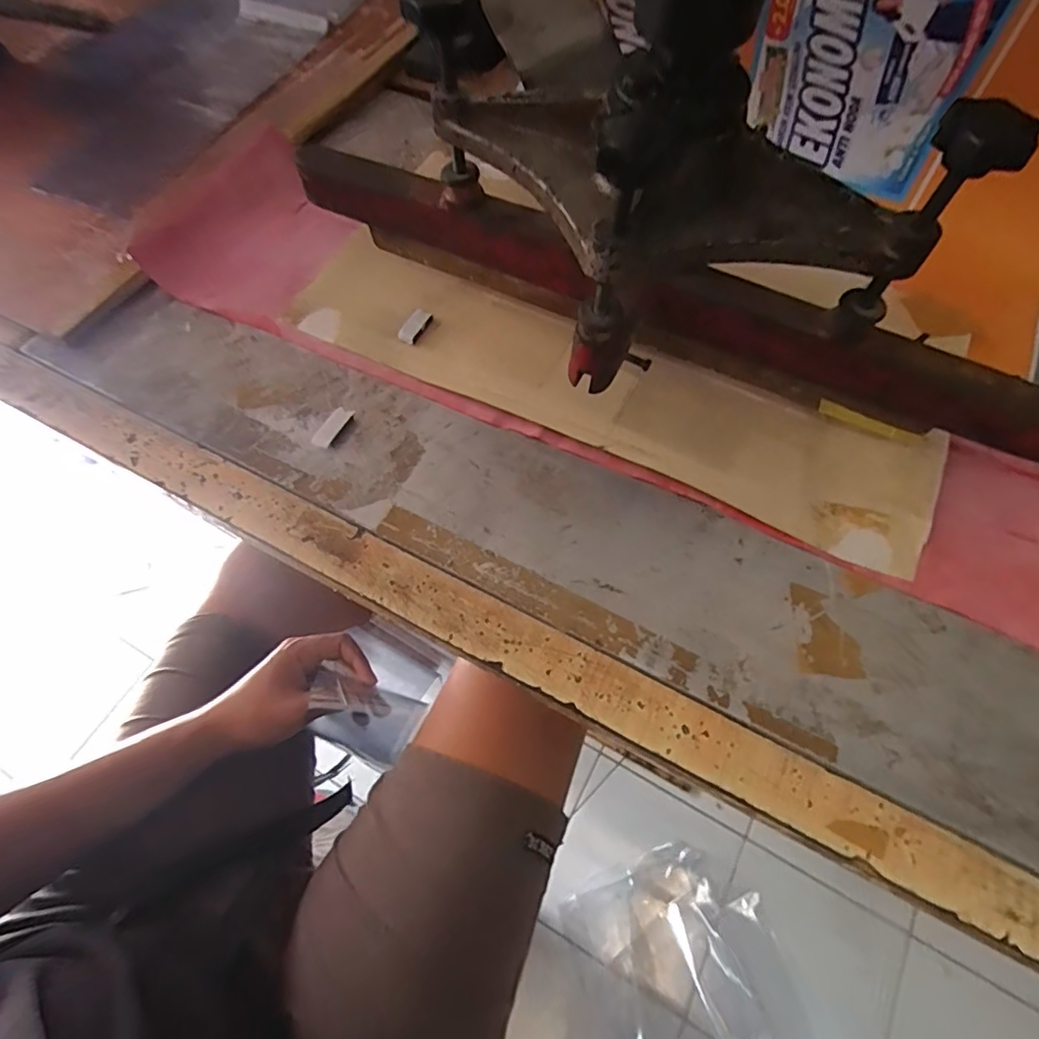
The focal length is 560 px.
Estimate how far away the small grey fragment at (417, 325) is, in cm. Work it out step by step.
Edge pixels: (426, 311), (402, 342)
Physical span ≈ 2.7 cm
Span in pixels = √((426 − 402)² + (342 − 311)²) = 39 px
Depth = focal length × physical span ÷ span in pixels = 560 × 2.7 ÷ 39 = 38.8 cm
